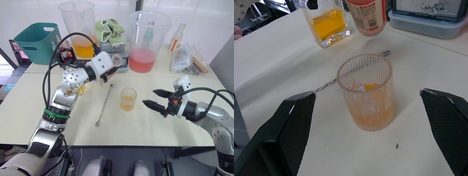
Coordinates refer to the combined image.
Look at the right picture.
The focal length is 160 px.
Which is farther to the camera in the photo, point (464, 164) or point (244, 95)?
point (244, 95)

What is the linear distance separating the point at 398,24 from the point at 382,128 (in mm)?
277

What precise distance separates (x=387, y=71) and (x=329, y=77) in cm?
16.5

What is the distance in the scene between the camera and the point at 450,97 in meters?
0.075

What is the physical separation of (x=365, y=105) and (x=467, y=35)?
11.82 inches

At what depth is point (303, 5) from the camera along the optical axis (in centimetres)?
34.3

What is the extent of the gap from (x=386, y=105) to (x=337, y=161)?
10.1 cm

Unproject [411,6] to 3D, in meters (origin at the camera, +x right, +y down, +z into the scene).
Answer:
(0.139, -0.187, 0.348)

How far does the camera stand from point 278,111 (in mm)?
69

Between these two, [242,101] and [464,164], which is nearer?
[464,164]

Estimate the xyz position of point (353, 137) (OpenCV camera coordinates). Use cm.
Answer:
(0.4, 7.3, 23.0)

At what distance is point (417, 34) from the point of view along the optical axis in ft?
1.183

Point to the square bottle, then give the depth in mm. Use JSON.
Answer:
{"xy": [326, 22], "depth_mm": 369}

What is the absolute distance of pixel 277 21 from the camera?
604 millimetres

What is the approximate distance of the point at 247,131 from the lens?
0.273 m

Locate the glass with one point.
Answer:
(366, 93)

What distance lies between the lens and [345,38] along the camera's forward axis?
420 mm

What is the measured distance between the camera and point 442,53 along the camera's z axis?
0.303 m

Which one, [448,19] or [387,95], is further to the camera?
[448,19]
